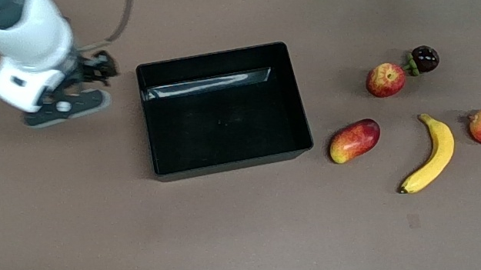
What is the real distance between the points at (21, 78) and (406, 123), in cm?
85.2
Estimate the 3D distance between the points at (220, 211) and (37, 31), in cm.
61.5
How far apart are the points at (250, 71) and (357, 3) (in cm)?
32.2
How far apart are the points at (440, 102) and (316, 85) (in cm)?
27.7
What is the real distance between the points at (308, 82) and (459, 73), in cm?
35.1
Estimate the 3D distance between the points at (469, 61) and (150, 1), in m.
0.76
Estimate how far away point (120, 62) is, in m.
1.16
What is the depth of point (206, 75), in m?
1.15
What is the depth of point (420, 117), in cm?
111.8
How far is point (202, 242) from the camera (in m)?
1.03
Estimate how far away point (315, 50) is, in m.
1.17
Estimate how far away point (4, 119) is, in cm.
111.6
